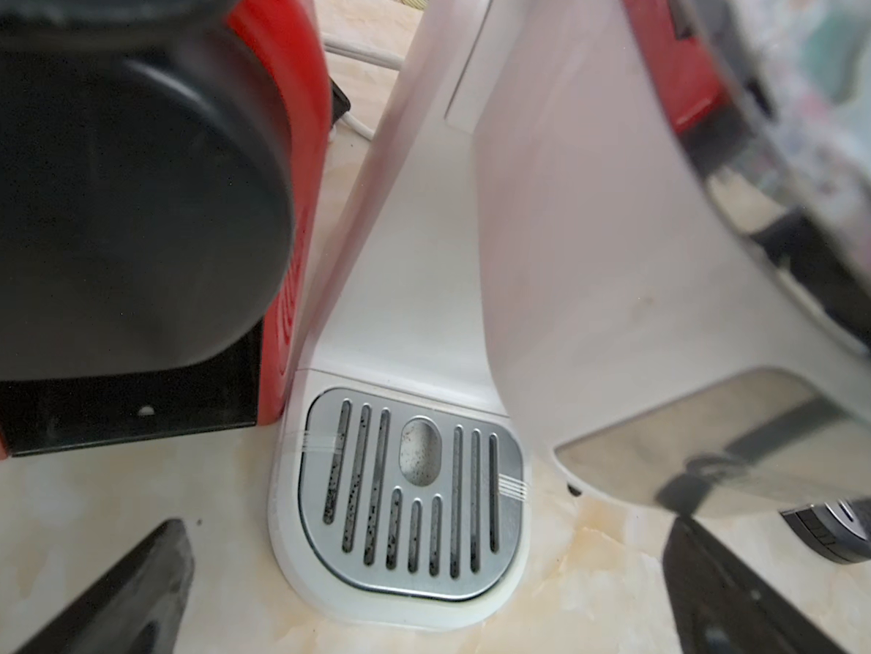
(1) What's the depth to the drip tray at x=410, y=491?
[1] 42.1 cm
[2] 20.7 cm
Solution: [2] 20.7 cm
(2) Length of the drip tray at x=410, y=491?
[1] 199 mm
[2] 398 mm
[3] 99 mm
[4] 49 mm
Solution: [3] 99 mm
